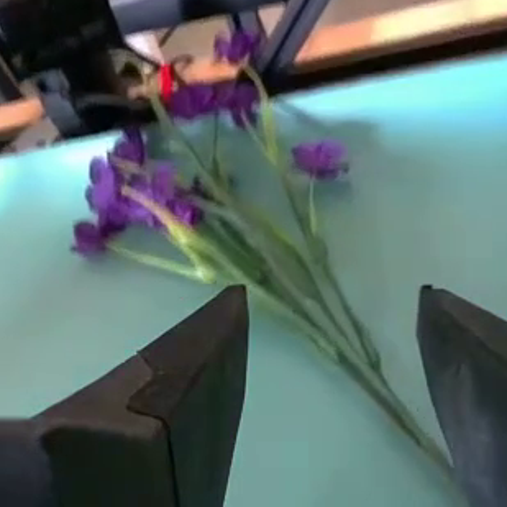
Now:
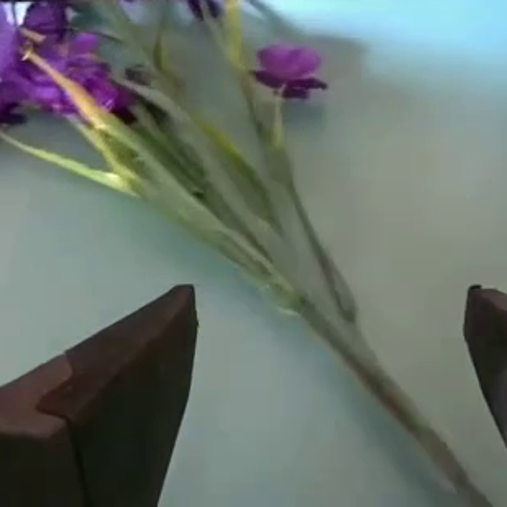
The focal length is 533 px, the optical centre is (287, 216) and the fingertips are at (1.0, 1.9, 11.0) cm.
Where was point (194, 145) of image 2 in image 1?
[254, 245]
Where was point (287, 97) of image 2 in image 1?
[320, 177]
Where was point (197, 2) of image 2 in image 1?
[238, 112]
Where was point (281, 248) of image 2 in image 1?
[324, 318]
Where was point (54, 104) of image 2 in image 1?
[148, 221]
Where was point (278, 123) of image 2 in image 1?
[314, 210]
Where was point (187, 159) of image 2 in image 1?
[250, 254]
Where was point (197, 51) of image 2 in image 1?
[245, 154]
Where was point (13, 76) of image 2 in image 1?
[115, 203]
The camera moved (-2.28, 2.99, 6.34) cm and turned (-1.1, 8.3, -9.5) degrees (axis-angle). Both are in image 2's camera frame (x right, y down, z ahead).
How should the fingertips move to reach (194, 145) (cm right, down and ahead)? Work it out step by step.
In image 1: (254, 245)
Lens distortion: small
With the camera's turn undone = (254, 245) rotated by (1.1, -8.3, 9.5) degrees = (172, 223)
Disparity in y = 223 - 145 = 78 px
Pixels from centre = 223 - 216 = 7 px
Depth = (focal length * move down - pixels from centre * move ahead) / disparity = (533 * 2.99 - 7 * 6.34) / 78 = (1593.67 - 44.38) / 78 = 1549.29 / 78 = 19.9 cm
Right of the camera = (x - centre x) * depth / focal length = (194 - 287) * 19.9 / 533 = -3.5 cm
Down from the camera = (y - centre y) * depth / focal length = (145 - 216) * 19.9 / 533 = -2.7 cm
Offset = (right, down, depth) - fingertips = (-3.5, -2.7, 19.9) - (1.0, 1.9, 11.0) = (-4.5, -4.6, 8.9) cm
Between the fingers? no
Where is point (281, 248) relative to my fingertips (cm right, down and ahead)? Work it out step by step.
In image 1: (324, 318)
Lens distortion: small
With the camera's turn undone = (324, 318) rotated by (1.1, -8.3, 9.5) degrees = (230, 306)
Disparity in y = 306 - 248 = 58 px
Pixels from centre = 306 - 216 = 90 px
Depth = (focal length * move down - pixels from centre * move ahead) / disparity = (533 * 2.99 - 90 * 6.34) / 58 = (1593.67 - 570.6) / 58 = 1023.07 / 58 = 17.6 cm
Right of the camera = (x - centre x) * depth / focal length = (281 - 287) * 17.6 / 533 = -0.2 cm
Down from the camera = (y - centre y) * depth / focal length = (248 - 216) * 17.6 / 533 = 1.1 cm
Offset = (right, down, depth) - fingertips = (-0.2, 1.1, 17.6) - (1.0, 1.9, 11.0) = (-1.2, -0.8, 6.6) cm
Between the fingers? no
